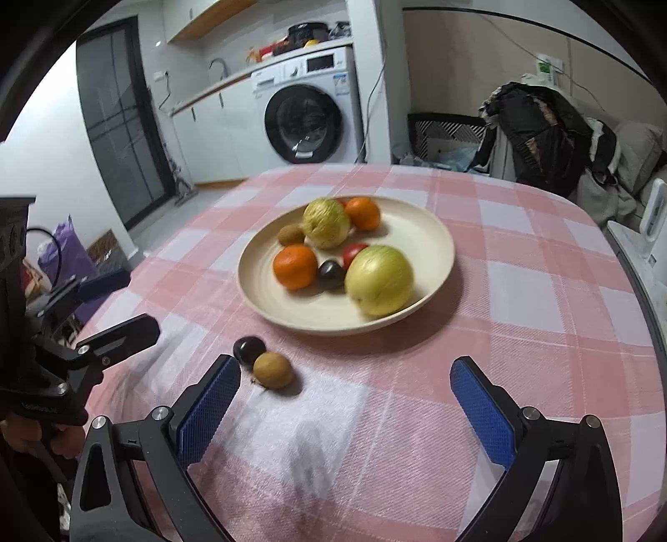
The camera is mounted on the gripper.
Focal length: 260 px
Depth estimate for the small brown fruit at pixel column 273, row 370, please. In m, please.
Answer: Somewhere near 0.146 m.
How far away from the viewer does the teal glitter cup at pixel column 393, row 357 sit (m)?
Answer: I'd need a view that shows the teal glitter cup, and this one doesn't.
I'd like the distance from the camera to the plate. In m, please.
Answer: About 0.206 m from the camera.
Where in the image do you see a checked tablecloth, and how far from the camera (in m)?
Answer: column 521, row 292, 0.187 m
Find a dark plum and give the pixel.
Answer: column 249, row 348
